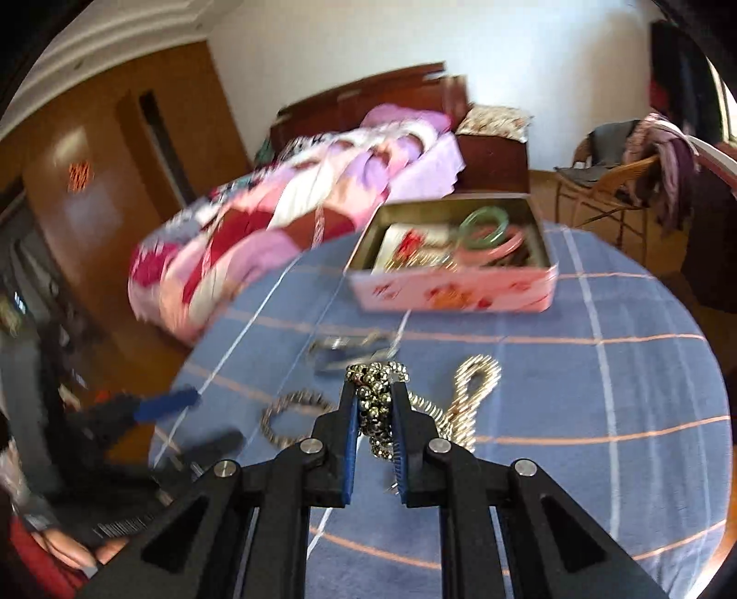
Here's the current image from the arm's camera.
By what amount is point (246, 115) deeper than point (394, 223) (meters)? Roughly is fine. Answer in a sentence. The camera's distance to point (246, 115) is greater than its distance to point (394, 223) by 2.2 metres.
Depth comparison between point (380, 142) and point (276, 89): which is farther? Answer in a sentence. Comparing how far point (380, 142) and point (276, 89) are from the camera, the farther is point (276, 89).
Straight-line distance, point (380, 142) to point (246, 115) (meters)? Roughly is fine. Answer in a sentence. The distance separating point (380, 142) and point (246, 115) is roughly 2.7 metres.
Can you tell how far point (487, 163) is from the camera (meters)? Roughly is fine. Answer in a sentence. The distance from the camera to point (487, 163) is 1.7 metres.
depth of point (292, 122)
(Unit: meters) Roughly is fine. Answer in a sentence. The depth of point (292, 122) is 2.3 metres.
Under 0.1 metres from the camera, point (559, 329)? No
